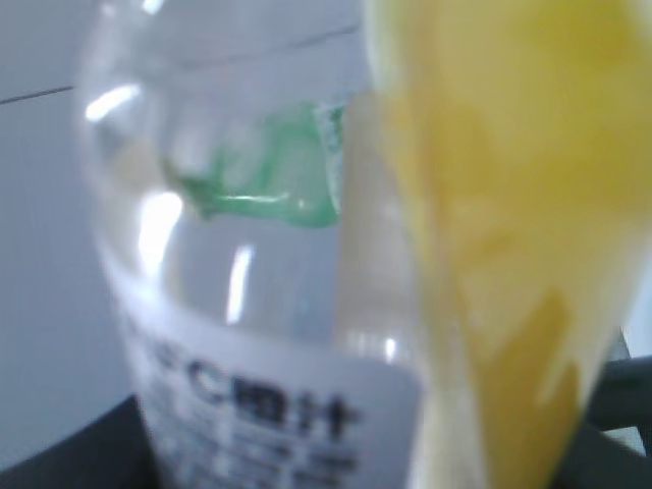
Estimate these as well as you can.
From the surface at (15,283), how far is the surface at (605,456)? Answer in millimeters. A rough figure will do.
325
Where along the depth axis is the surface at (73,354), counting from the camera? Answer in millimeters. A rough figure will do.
299
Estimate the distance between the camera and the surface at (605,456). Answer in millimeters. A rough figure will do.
68
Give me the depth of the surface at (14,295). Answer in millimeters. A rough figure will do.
302
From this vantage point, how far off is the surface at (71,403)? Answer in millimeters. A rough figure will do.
295
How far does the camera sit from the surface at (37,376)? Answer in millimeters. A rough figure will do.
298
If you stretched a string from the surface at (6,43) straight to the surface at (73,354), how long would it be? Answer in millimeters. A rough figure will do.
198
